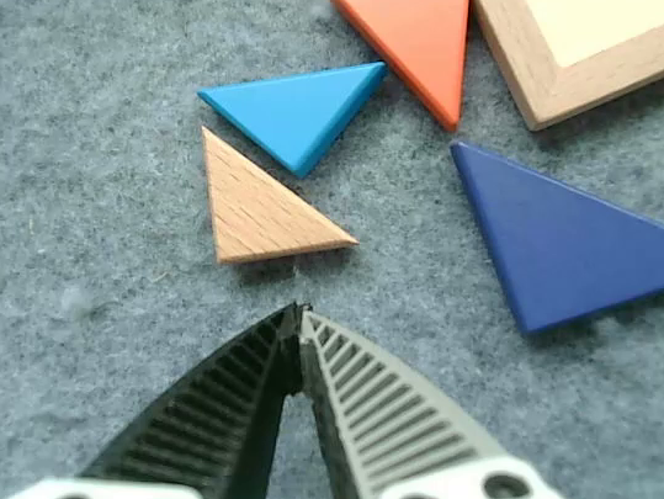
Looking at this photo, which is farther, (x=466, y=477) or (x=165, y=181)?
(x=165, y=181)

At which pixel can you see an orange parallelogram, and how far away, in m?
(404, 11), 0.131 m

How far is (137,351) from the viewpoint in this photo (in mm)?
145

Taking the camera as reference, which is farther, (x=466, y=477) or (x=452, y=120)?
(x=452, y=120)

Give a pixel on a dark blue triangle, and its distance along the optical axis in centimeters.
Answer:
[577,245], 12.2 centimeters

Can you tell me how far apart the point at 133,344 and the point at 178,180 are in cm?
4.4

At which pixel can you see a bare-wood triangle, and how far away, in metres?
(259, 207), 0.133 metres

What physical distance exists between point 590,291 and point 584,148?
35 millimetres

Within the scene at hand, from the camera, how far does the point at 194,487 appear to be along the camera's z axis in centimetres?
7.8

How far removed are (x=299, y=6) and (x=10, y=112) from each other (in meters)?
0.087

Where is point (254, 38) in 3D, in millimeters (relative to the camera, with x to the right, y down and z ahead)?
(-21, -56, 147)

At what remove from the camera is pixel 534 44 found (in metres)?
0.127

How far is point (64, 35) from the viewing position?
155 mm

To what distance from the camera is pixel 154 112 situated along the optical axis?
0.149 m

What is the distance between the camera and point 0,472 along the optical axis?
14.9 centimetres

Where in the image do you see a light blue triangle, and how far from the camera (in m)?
(295, 110), 0.134 m

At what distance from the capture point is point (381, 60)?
141 millimetres

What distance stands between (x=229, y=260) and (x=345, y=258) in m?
0.028

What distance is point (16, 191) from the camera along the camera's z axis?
154 millimetres

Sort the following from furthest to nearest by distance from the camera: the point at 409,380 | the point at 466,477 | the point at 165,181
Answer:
1. the point at 165,181
2. the point at 409,380
3. the point at 466,477

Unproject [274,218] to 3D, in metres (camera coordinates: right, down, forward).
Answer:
(-0.014, -0.007, 0.132)
